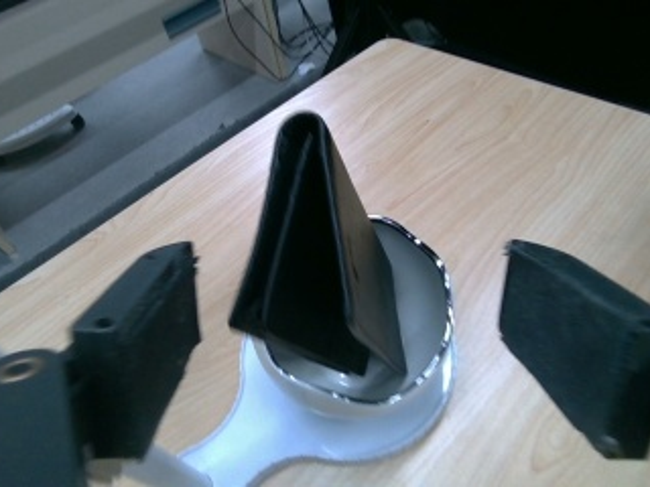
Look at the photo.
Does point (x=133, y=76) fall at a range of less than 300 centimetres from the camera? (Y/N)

Y

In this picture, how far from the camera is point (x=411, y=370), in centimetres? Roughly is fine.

30 centimetres

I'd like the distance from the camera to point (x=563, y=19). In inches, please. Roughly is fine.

42 inches

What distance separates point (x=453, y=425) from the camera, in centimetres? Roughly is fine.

31 centimetres

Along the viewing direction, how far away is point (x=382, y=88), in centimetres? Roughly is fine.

59 centimetres

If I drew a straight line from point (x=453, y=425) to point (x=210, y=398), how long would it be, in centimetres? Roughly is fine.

19 centimetres

